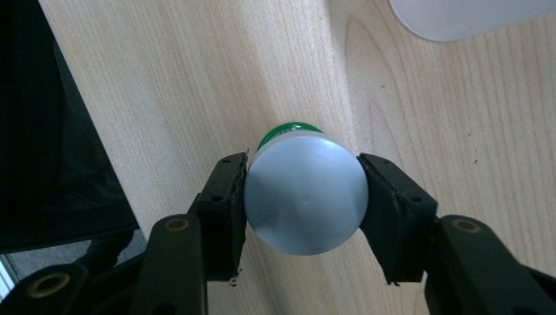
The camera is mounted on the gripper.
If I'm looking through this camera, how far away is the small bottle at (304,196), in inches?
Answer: 3 in
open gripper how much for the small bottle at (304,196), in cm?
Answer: 4 cm
